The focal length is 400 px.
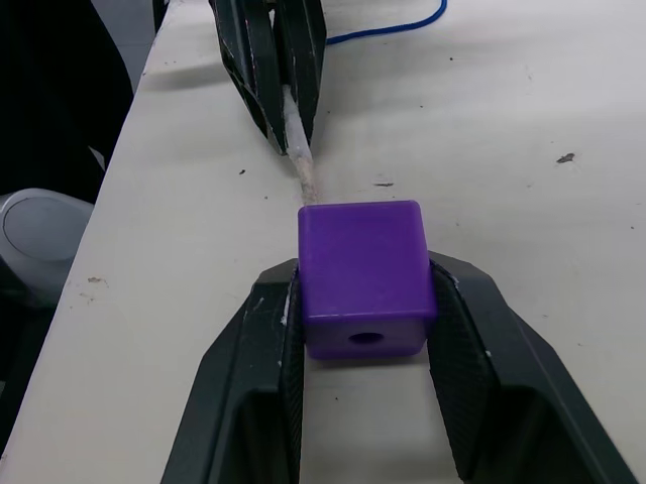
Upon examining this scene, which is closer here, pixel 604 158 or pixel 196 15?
pixel 604 158

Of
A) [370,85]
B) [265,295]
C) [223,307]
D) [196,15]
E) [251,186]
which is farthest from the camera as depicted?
[196,15]

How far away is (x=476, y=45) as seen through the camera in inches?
6.43

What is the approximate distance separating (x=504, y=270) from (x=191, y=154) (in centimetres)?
11.0

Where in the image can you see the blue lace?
(393, 29)

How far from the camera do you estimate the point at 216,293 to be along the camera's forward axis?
0.356 feet

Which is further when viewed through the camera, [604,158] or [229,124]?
[229,124]

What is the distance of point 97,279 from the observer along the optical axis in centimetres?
11.5

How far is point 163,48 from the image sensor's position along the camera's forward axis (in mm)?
185

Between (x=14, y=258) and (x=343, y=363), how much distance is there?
278mm

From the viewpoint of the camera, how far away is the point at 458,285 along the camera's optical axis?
0.074 meters

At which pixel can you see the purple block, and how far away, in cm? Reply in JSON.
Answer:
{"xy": [362, 278], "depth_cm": 8.0}

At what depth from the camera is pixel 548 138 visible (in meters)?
0.131

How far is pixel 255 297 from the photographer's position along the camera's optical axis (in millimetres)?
76

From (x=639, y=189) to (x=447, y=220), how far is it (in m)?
0.059

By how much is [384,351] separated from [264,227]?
5.2 cm

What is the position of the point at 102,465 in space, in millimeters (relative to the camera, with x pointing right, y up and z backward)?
(-49, -50, -86)

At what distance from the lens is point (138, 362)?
3.90 inches

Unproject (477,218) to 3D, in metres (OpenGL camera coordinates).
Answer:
(0.045, 0.006, -0.115)
